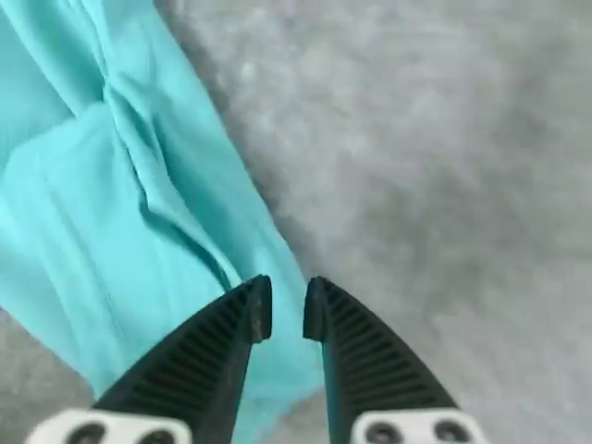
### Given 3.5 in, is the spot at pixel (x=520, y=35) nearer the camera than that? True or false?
false

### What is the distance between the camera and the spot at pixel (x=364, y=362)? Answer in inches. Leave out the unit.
3.7

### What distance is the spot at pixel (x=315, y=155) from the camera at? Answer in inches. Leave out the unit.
7.1

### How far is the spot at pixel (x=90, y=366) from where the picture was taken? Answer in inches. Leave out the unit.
7.8

